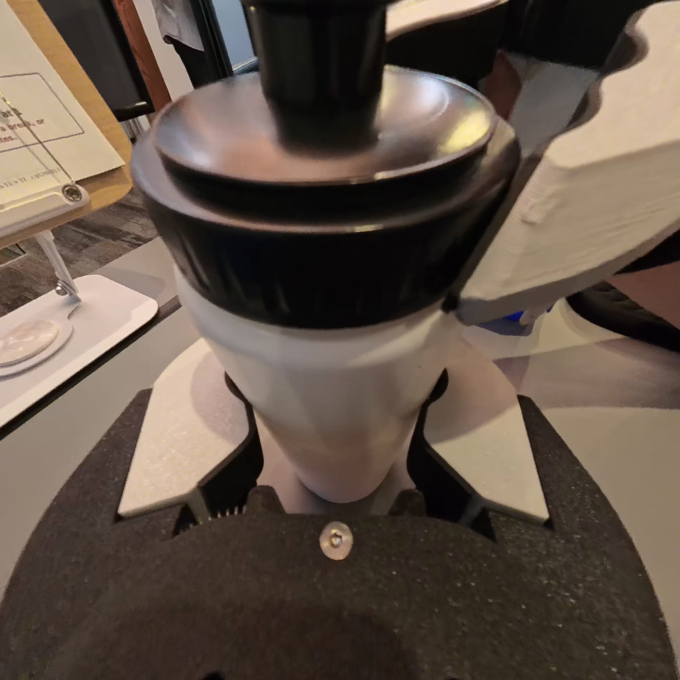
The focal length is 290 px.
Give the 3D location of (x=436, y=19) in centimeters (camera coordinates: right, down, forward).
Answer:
(2.6, -8.5, 7.6)

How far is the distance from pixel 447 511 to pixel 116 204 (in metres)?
3.279

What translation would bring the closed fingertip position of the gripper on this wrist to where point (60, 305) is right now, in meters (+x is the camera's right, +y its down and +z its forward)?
(-0.335, -0.034, 0.198)

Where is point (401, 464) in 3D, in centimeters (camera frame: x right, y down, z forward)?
(4.5, 9.1, 20.9)

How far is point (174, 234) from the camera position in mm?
39

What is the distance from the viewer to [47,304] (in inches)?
13.59

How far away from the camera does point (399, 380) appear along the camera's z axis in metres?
0.059

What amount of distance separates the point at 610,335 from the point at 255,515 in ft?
1.190

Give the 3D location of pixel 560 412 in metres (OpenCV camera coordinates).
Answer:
(0.177, 0.059, 0.230)

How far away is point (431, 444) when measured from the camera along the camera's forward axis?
7.1 cm

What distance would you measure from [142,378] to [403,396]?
29.0 cm

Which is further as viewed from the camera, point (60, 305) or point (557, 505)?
point (60, 305)

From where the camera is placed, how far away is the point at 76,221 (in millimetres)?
2250

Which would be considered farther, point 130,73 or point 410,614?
point 130,73

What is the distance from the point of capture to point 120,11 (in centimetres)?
185.3

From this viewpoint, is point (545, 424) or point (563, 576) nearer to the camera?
point (563, 576)

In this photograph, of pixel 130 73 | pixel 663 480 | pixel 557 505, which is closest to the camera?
pixel 557 505

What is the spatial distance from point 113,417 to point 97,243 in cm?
240.8

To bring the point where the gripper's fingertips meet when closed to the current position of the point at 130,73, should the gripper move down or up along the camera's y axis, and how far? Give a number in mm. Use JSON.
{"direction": "up", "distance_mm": 605}

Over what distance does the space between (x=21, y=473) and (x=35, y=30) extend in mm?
332

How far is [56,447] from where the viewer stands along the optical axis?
9.07 inches

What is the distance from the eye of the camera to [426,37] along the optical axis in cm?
7.8

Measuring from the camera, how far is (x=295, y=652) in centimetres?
3.8

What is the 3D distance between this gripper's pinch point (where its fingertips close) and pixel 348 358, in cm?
9.6

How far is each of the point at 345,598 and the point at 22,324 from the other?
1.458 feet

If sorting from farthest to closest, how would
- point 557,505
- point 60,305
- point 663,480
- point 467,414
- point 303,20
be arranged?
point 60,305 > point 663,480 > point 467,414 > point 557,505 > point 303,20

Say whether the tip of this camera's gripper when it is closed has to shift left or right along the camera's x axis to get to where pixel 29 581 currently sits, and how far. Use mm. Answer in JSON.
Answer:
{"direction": "left", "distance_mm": 50}
